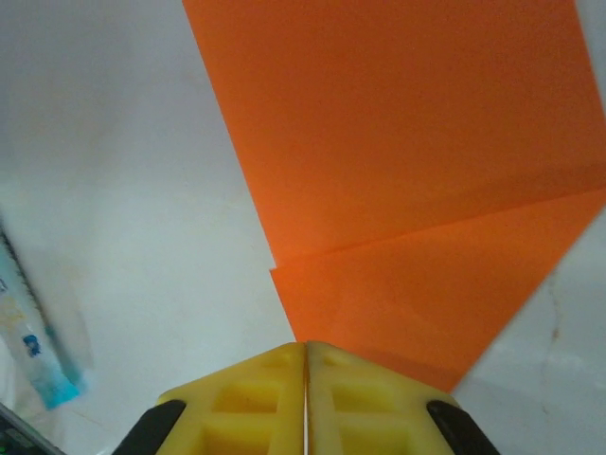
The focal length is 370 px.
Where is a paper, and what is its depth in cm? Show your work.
Location: (385, 120)
Edges: (250, 189), (598, 189)
Span in pixels = 598 - 250 = 348 px
True span: about 10.4 cm
Distance = focal length * true span / span in pixels = 370 * 10.4 / 348 = 11.1 cm
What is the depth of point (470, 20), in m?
0.09
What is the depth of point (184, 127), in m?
0.15
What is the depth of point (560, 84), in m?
0.09
